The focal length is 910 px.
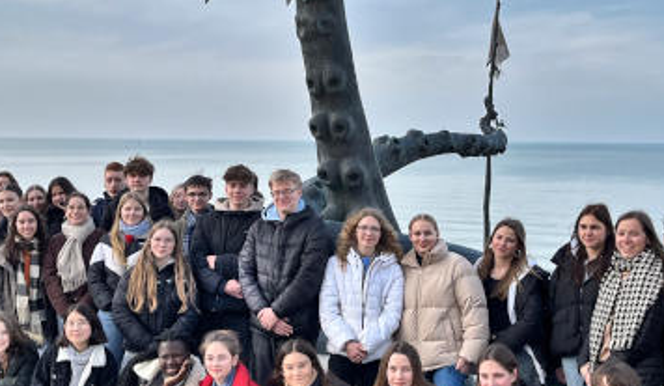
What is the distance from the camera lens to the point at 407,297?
4.56 metres

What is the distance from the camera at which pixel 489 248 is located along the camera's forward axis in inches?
183

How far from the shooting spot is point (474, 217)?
3111 centimetres

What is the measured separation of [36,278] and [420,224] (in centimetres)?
242

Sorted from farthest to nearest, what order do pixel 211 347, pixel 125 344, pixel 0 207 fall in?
pixel 0 207 → pixel 125 344 → pixel 211 347

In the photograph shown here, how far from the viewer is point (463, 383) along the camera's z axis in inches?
178

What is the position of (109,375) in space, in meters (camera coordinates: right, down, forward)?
(-1.16, 0.95, 4.70)

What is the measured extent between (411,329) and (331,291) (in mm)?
455

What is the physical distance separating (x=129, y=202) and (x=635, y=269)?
9.07ft

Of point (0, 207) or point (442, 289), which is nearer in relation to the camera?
point (442, 289)

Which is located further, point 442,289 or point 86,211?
point 86,211

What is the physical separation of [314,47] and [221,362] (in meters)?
3.34

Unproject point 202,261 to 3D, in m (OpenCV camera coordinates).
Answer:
(-0.73, 0.39, 5.08)

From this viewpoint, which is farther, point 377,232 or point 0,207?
point 0,207

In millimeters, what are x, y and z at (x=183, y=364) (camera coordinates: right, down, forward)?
(-734, 849, 4470)

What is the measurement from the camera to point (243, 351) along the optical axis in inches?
199

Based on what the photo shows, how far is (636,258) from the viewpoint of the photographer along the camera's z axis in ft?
13.5

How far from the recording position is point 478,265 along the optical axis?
185 inches

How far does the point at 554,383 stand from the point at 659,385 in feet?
1.77

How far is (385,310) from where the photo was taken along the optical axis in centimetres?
455

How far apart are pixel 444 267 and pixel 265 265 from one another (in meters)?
0.95

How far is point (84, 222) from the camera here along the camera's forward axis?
5466mm

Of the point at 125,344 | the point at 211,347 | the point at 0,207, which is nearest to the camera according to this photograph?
the point at 211,347
